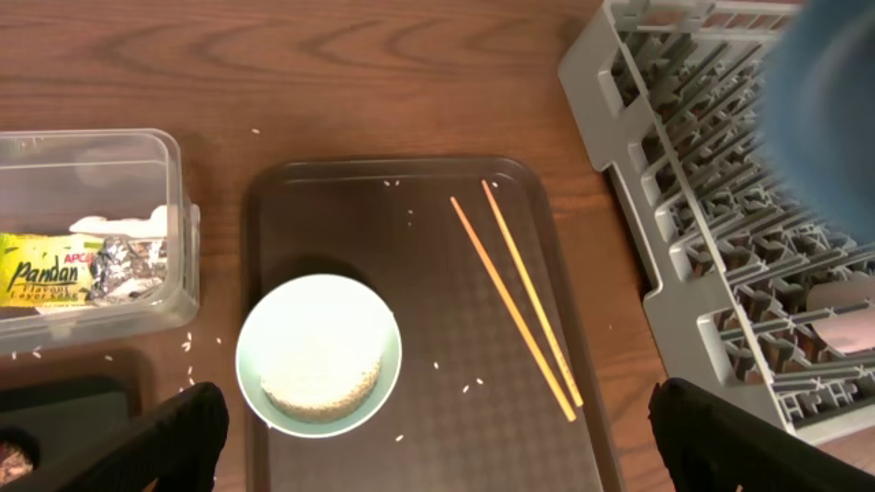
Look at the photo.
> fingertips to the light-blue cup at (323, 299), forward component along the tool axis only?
Measured along the approach axis, the fingertips are short of the light-blue cup at (323, 299) by 23.4cm.
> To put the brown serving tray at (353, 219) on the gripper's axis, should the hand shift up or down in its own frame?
In the gripper frame, the vertical direction toward the brown serving tray at (353, 219) is down.
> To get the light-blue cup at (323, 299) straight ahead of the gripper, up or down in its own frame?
In the end effector's frame, the vertical direction toward the light-blue cup at (323, 299) is down.
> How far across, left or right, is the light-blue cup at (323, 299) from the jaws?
For the fingers to line up with the light-blue cup at (323, 299), the hand should shift 9.5cm left.
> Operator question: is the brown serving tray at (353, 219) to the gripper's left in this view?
Yes
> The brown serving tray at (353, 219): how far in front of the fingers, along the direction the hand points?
In the pointing direction, the distance still to close between the jaws and the brown serving tray at (353, 219) is 32.1cm.
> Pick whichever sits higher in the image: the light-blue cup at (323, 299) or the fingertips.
In the image, the light-blue cup at (323, 299) appears higher than the fingertips.
